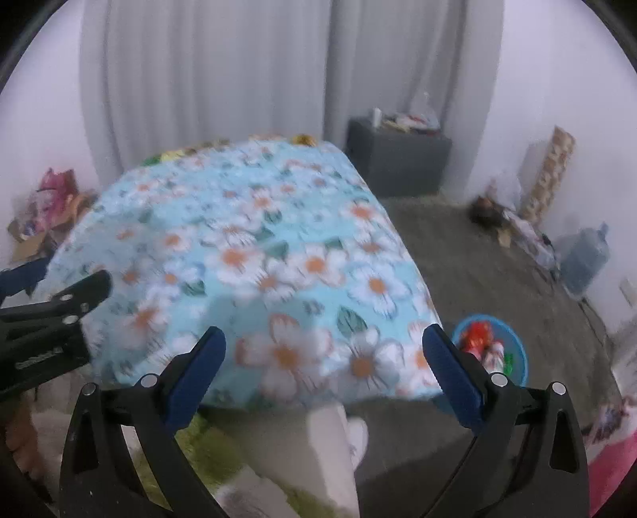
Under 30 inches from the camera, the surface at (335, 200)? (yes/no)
Yes

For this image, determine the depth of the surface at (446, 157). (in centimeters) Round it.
Depth: 128 centimeters.

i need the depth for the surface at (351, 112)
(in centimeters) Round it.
It's about 126 centimeters away.

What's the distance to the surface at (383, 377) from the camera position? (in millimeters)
Roughly 181 millimeters.

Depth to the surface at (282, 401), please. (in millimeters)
I'd estimate 167 millimeters.

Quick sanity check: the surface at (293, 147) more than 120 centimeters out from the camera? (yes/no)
No

